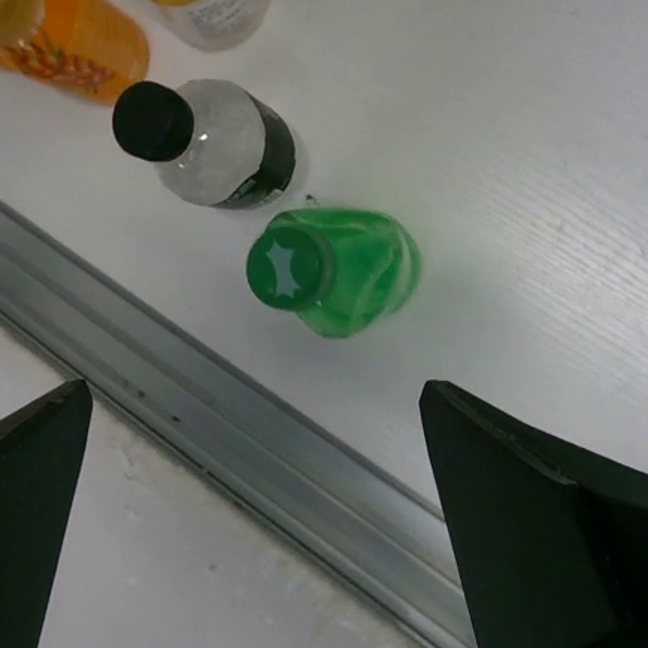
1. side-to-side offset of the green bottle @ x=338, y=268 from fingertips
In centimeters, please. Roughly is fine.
right 3 centimeters
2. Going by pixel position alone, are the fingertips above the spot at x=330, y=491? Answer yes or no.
yes
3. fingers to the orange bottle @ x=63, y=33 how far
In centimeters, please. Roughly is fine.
26 centimeters
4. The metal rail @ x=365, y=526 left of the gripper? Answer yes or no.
no
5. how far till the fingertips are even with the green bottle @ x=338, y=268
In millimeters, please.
66 millimeters
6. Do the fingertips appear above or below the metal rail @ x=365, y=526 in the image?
above
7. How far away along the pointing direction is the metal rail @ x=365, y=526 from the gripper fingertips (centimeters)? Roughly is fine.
5 centimeters
